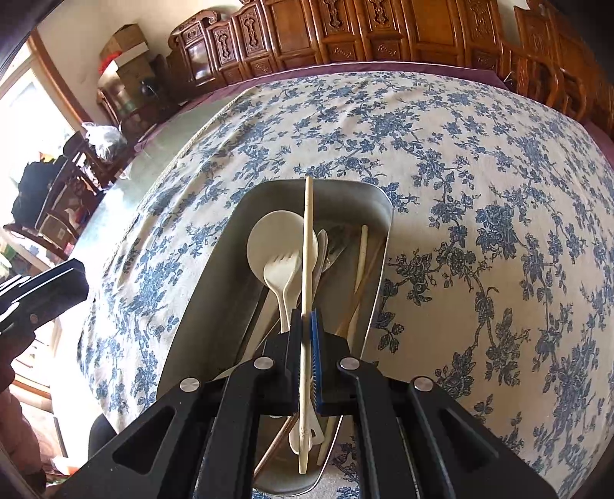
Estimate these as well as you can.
farther-by the spot at x=111, y=173 vs the spot at x=366, y=304 = 36 inches
nearer of the spot at x=462, y=334 and the spot at x=425, y=72 = the spot at x=462, y=334
depth at the spot at x=406, y=264 = 7 inches
distance camera to the spot at x=131, y=382 = 7 inches
the spot at x=175, y=326 depth from viewpoint = 8 inches
